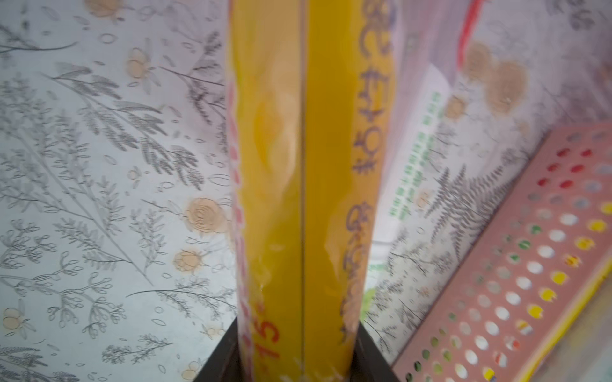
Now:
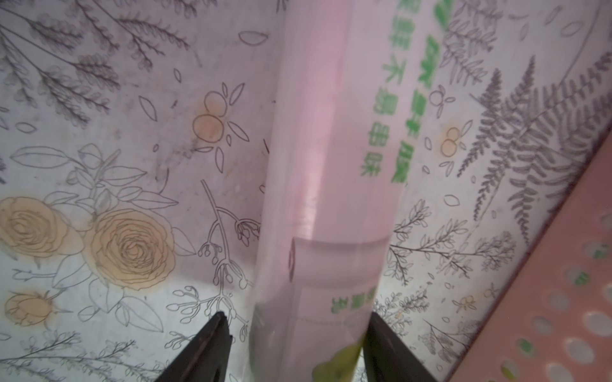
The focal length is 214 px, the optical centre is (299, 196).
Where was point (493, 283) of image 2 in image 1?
[439, 282]
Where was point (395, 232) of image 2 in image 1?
[391, 244]
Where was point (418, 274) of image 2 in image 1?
[399, 270]
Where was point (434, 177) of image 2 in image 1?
[412, 217]
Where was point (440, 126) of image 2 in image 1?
[418, 191]
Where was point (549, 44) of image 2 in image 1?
[472, 159]
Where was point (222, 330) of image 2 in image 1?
on the gripper
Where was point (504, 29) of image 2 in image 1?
[451, 150]
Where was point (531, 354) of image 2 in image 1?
[454, 319]
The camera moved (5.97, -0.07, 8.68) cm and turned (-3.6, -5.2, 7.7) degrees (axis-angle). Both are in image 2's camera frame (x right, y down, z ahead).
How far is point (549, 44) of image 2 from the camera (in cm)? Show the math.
Match in image 1: (472, 159)
Lens distortion: small, but non-square pixels can throw off triangulation
Depth ≈ 10.4 cm
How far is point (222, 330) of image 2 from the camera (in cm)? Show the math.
Match in image 1: it moves with the camera, so can't triangulate
Depth ≈ 8.5 cm
